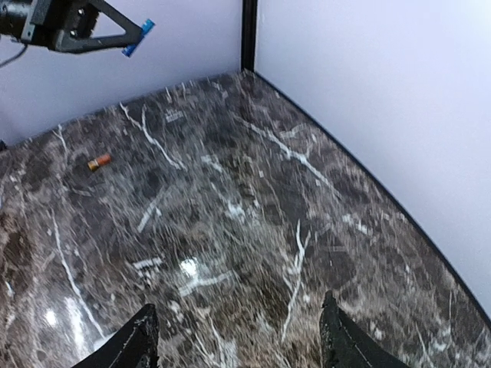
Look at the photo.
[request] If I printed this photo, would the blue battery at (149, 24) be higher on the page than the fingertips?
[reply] yes
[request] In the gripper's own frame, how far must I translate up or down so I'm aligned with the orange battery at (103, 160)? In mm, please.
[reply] down by 60
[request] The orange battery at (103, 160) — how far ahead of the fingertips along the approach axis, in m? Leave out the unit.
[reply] 0.347
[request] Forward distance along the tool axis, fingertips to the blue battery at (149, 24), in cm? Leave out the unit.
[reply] 19.6
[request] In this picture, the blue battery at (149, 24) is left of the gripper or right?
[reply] left
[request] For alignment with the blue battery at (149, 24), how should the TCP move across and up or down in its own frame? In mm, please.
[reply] left by 87 and up by 135
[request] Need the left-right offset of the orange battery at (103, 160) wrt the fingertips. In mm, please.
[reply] left by 247
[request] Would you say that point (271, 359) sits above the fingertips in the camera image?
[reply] no
